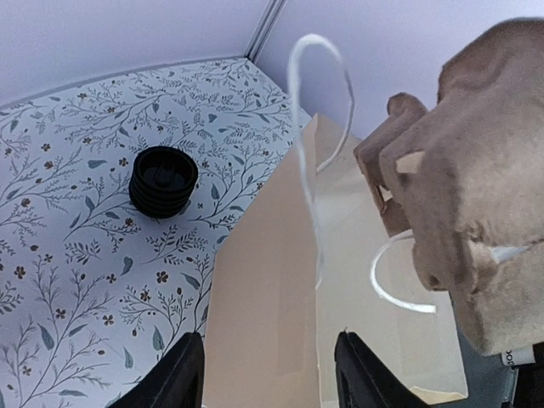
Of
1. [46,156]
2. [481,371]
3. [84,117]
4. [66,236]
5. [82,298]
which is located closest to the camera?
[82,298]

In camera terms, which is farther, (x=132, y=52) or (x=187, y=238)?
(x=132, y=52)

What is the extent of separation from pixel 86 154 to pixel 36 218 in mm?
136

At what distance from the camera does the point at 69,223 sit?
0.334 meters

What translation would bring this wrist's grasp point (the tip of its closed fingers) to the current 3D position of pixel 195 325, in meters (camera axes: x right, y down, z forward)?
(-0.094, 0.110, 0.246)

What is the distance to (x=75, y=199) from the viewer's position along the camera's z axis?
35.6 centimetres

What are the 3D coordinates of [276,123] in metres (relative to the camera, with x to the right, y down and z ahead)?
(0.017, -0.176, 0.655)

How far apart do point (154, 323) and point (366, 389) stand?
324 millimetres

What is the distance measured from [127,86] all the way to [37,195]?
306mm

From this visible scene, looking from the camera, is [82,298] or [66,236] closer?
[82,298]

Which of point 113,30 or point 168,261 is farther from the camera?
point 113,30

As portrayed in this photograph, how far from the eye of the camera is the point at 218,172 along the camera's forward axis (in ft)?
1.639

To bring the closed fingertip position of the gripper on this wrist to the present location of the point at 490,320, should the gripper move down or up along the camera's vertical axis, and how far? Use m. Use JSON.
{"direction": "up", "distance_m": 0.024}

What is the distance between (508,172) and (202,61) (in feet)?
2.509

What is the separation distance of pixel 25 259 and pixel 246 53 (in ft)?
2.610

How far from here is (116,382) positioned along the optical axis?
25.6 cm

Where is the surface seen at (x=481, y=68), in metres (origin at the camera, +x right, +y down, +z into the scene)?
(0.063, -0.039, 0.064)

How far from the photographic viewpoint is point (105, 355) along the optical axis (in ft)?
0.883

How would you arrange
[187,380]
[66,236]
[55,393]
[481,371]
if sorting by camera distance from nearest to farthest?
1. [187,380]
2. [55,393]
3. [66,236]
4. [481,371]

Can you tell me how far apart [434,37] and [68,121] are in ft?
2.501

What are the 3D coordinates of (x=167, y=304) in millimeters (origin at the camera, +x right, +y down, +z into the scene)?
(-131, 134, 340)

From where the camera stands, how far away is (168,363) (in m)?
0.070

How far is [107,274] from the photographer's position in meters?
0.325

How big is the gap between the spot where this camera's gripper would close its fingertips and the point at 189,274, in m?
0.307

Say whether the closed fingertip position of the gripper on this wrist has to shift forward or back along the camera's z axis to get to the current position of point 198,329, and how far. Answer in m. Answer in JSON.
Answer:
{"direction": "forward", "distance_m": 0.245}

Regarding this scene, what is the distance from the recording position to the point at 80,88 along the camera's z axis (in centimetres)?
46.7

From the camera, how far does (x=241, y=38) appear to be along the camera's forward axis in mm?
751
